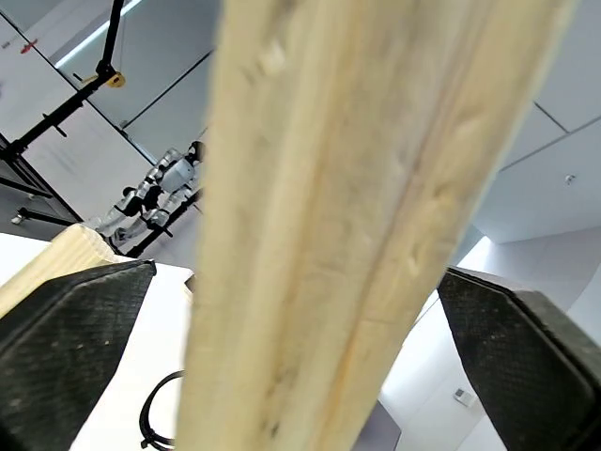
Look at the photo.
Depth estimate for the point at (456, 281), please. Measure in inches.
3.2
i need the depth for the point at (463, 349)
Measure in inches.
3.0
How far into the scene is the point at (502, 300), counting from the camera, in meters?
0.064
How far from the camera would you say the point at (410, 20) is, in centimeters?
3.6
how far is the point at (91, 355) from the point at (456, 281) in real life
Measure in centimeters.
9.5
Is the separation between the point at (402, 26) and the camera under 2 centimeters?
nope
